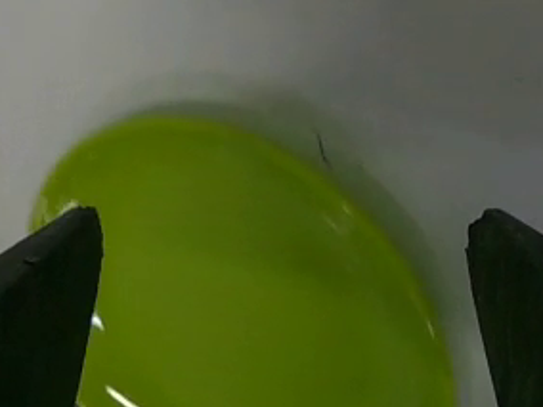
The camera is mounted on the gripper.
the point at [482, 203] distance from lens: 19.2 cm
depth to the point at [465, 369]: 21.7 cm
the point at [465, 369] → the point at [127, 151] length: 11.7 cm
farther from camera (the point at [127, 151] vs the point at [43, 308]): the point at [127, 151]
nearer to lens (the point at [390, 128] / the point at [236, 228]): the point at [390, 128]
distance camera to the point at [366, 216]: 20.2 cm
